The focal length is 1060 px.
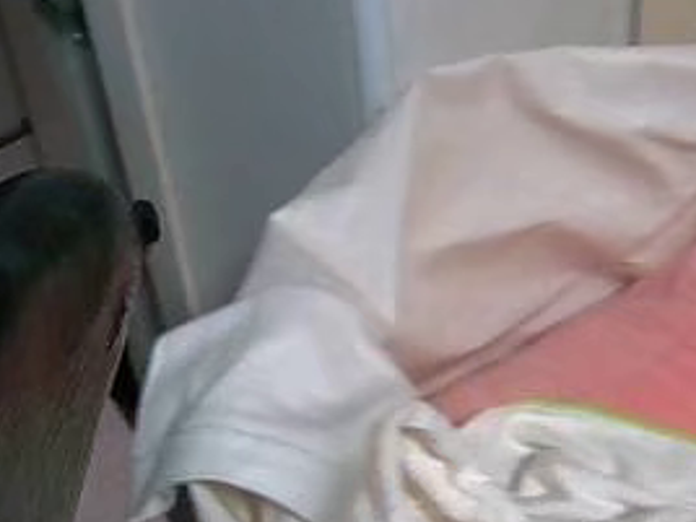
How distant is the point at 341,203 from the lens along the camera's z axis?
0.355 meters

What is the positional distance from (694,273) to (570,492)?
139mm

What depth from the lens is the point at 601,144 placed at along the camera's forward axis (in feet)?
1.356

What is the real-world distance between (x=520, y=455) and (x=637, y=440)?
0.043 meters

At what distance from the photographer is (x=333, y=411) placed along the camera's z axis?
11.37 inches

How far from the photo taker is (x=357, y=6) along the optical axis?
1.236 feet

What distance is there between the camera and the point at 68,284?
0.282 feet

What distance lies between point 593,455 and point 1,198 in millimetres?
307

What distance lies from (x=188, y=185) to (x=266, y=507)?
0.835 ft

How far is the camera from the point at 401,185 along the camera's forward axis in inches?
14.65

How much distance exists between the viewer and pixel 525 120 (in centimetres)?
40.4

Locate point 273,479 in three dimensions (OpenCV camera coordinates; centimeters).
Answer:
(-1.8, 5.3, 26.9)

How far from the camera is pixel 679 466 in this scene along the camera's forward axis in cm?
36.7

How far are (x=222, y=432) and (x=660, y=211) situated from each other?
23.6 centimetres

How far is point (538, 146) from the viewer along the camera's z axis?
40.9 cm

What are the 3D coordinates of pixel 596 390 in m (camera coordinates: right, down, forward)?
(0.095, 0.049, 0.411)

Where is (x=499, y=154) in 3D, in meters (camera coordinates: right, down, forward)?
(0.058, -0.042, 0.404)

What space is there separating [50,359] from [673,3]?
52.7 centimetres
